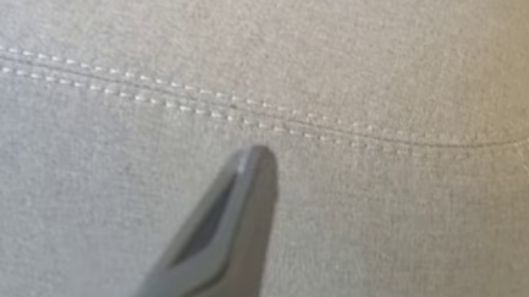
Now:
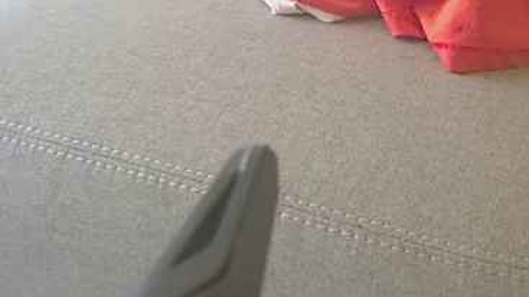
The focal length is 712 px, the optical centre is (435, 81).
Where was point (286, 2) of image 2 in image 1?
out of view
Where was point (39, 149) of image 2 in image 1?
out of view
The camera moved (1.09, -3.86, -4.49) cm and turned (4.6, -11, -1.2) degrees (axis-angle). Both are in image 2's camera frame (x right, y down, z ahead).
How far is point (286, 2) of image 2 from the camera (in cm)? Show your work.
Same point in image 1: out of view, so can't triangulate
Estimated depth ≈ 47.9 cm
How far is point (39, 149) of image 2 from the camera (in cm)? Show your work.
Same point in image 1: out of view, so can't triangulate
Estimated depth ≈ 40.4 cm
